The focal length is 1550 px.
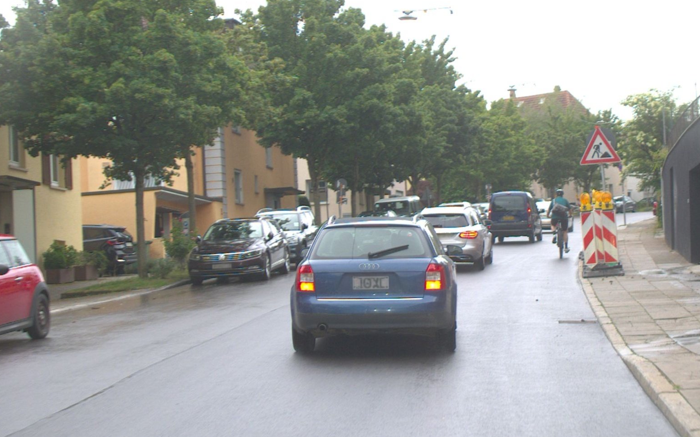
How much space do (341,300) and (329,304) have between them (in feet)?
0.44

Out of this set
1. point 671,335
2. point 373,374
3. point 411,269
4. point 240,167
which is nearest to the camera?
point 373,374

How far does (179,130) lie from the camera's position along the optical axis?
116 feet

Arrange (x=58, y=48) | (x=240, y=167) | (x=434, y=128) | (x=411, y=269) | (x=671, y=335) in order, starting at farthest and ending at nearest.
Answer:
1. (x=434, y=128)
2. (x=240, y=167)
3. (x=58, y=48)
4. (x=671, y=335)
5. (x=411, y=269)

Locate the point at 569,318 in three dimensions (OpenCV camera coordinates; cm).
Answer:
(277, 126, 1961)

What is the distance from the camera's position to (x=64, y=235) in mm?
42978

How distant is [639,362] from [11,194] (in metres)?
27.2

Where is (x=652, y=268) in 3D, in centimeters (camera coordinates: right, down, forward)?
(597, 97, 3077)

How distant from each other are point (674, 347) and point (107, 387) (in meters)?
5.84

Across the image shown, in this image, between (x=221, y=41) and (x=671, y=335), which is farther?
(x=221, y=41)

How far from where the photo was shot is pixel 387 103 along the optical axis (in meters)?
57.6

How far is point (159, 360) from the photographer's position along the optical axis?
15.6 m

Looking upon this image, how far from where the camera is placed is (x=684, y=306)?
20418 mm

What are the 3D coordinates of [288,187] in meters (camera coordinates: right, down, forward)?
(-2.58, -1.29, 65.17)

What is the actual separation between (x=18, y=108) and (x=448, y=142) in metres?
37.4

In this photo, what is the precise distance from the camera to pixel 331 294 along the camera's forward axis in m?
15.2

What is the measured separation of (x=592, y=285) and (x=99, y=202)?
28181mm

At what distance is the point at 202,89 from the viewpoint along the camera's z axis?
126 feet

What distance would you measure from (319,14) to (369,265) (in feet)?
139

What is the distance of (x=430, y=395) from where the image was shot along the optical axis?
12.3 meters

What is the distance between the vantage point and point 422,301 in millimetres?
15036

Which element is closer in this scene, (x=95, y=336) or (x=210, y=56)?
(x=95, y=336)

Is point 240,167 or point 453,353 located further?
point 240,167
